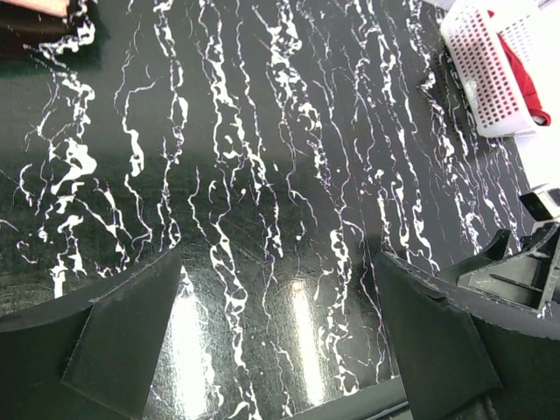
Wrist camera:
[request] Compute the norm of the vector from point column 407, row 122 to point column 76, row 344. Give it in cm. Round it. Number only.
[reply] 62
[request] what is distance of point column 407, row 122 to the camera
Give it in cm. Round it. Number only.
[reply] 60
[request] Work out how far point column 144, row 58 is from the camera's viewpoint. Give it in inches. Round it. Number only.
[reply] 16
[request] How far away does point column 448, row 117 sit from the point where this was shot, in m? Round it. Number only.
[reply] 0.67
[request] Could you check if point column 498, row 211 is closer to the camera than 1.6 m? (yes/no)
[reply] yes
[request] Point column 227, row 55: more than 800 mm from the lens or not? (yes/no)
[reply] no
